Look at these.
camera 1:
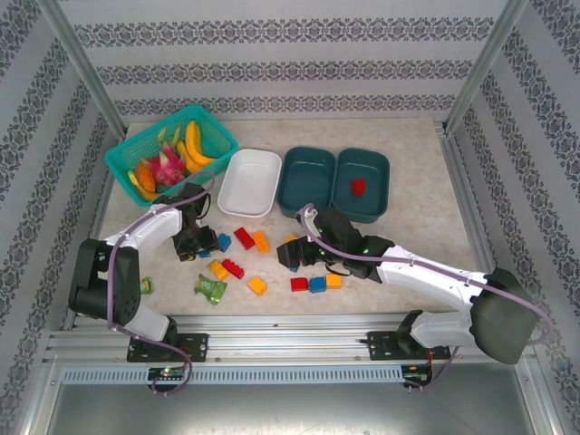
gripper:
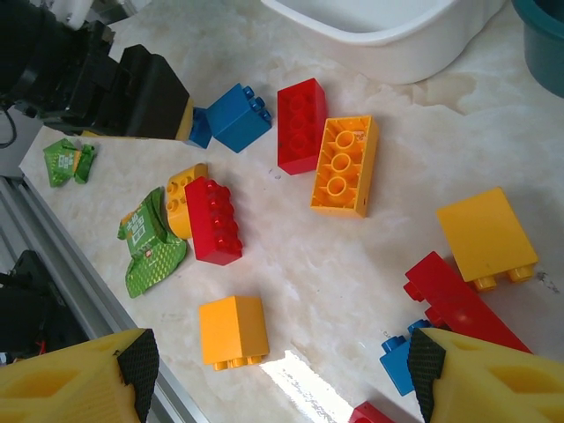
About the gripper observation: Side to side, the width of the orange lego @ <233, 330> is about 4.4 cm.
